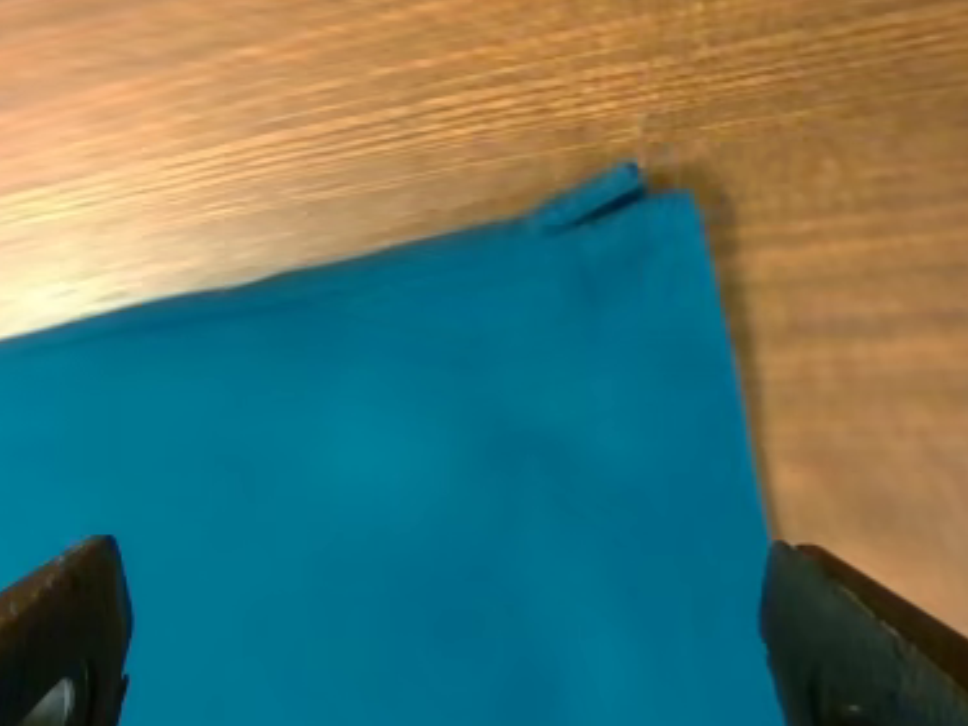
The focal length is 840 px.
The approach depth from the fingertips to the blue cloth at pixel (401,445) is about 107mm.
Measured left/right from the fingertips, the blue cloth at pixel (401,445) sits 17mm to the left.
